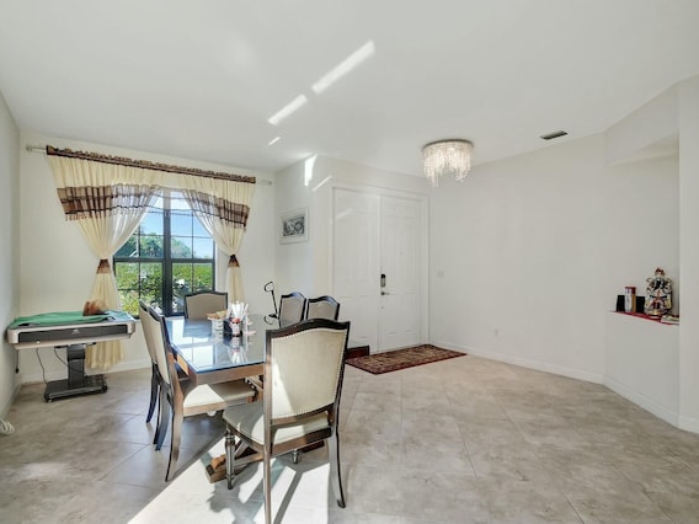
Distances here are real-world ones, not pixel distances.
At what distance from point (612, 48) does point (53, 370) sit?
5.75m

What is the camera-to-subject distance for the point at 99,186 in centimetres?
398

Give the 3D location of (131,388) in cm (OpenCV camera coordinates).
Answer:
(-225, 130, 363)

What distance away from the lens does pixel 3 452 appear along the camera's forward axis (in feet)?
7.71

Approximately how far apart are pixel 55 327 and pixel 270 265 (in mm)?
2650

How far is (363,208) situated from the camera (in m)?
5.08

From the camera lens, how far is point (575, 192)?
420cm

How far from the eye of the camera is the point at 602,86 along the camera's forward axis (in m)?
2.96

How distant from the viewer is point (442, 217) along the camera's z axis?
562 cm

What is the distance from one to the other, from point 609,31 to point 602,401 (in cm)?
310

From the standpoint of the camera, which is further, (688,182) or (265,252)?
(265,252)

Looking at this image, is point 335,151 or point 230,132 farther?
point 335,151

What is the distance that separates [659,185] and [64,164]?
20.1 feet

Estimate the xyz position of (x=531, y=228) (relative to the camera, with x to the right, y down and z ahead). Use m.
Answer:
(2.26, -0.42, 4.58)

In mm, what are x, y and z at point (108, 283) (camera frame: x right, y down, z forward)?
(-2752, 246, 4014)

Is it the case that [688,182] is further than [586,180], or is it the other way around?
[586,180]

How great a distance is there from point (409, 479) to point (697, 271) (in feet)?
8.88

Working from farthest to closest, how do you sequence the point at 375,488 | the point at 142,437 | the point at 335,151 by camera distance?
1. the point at 335,151
2. the point at 142,437
3. the point at 375,488

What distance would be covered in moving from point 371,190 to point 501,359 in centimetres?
290

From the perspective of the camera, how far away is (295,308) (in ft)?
11.2

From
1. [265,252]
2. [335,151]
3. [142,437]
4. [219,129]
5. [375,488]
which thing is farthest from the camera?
[265,252]

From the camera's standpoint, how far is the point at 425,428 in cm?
285

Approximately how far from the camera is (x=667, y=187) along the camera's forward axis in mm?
3572
